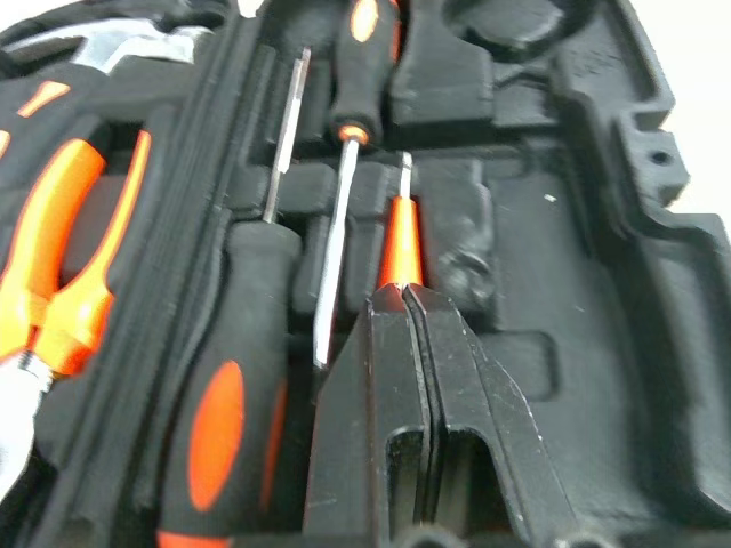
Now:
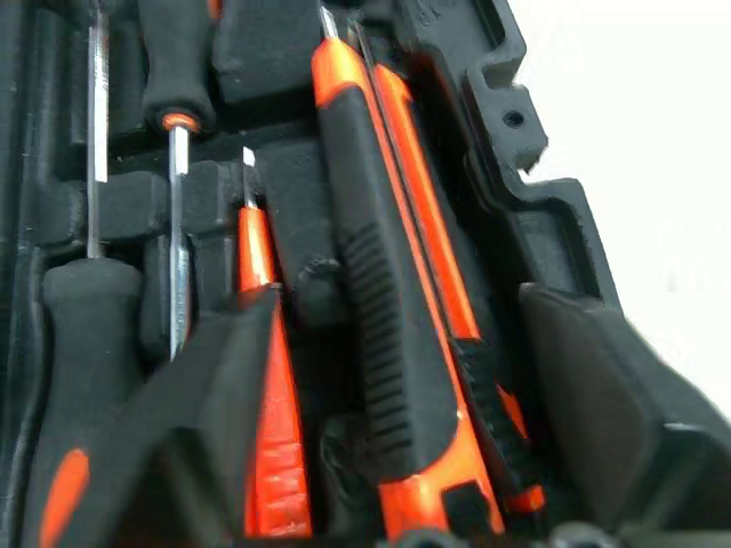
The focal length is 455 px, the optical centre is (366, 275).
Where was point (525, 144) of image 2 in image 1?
[668, 179]
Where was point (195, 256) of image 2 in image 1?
[351, 235]
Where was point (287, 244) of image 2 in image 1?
[433, 235]
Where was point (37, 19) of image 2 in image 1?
[259, 51]
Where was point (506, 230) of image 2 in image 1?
[641, 254]
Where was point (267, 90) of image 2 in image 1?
[431, 117]
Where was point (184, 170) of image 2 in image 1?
[353, 169]
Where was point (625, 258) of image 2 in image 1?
out of view
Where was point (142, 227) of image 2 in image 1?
[313, 205]
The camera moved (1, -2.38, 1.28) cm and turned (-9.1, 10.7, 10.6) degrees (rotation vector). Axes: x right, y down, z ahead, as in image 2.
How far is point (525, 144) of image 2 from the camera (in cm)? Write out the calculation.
Match in image 1: (668, 179)
Lens distortion: small
Corrected for the turn = (668, 179) rotated by (9.1, -10.7, -10.6) degrees = (543, 69)
Shift in y = 69 − 144 = -75 px
Pixels from centre = 69 − 275 = -206 px
Depth = (focal length × move down − pixels from centre × move ahead) / shift = (455 × (-2.38) − (-206) × 1.28) / (-75) = (-1082.9 − (-263.68)) / (-75) = -819.22 / (-75) = 10.9 cm
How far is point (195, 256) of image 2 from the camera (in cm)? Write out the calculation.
Match in image 1: (351, 235)
Lens distortion: small
Corrected for the turn = (351, 235) rotated by (9.1, -10.7, -10.6) degrees = (249, 171)
Shift in y = 171 − 256 = -85 px
Pixels from centre = 171 − 275 = -104 px
Depth = (focal length × move down − pixels from centre × move ahead) / shift = (455 × (-2.38) − (-104) × 1.28) / (-85) = (-1082.9 − (-133.12)) / (-85) = -949.78 / (-85) = 11.2 cm
